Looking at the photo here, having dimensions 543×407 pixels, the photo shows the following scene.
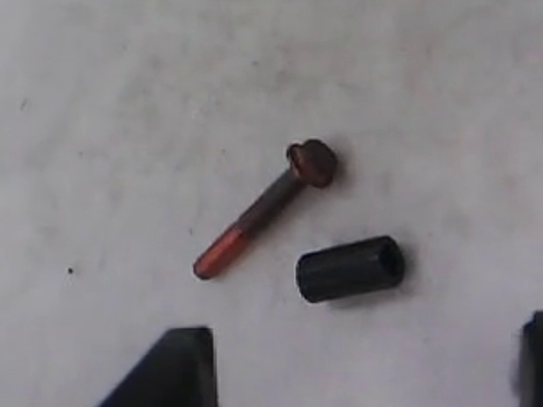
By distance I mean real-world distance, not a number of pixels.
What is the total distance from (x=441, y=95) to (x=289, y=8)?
0.233ft

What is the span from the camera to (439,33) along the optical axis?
0.899 ft

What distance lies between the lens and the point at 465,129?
268 millimetres

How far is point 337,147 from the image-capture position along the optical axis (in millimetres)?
296

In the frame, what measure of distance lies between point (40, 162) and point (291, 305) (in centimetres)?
14.4

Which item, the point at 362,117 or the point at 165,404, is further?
the point at 362,117

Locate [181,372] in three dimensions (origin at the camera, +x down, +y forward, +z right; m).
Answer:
(0.019, 0.107, -0.010)

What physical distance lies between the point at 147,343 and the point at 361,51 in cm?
13.9

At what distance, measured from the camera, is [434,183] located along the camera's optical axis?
0.274 m

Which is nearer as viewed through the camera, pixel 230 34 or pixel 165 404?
pixel 165 404

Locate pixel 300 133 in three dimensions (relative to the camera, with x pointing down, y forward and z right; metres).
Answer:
(-0.024, 0.306, 0.010)

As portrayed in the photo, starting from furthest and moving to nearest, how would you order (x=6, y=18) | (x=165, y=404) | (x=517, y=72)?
1. (x=6, y=18)
2. (x=517, y=72)
3. (x=165, y=404)

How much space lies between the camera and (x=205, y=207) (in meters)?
0.332

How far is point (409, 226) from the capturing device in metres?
0.279

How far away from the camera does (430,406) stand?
0.272m

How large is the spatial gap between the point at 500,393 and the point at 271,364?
0.085 metres

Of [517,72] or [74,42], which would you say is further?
[74,42]

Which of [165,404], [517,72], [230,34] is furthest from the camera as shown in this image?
[230,34]

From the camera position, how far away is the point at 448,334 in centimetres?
26.9

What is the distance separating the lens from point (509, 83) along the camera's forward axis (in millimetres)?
259

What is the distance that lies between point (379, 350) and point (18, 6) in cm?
23.4

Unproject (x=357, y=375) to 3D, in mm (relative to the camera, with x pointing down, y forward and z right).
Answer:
(55, 289, 28)
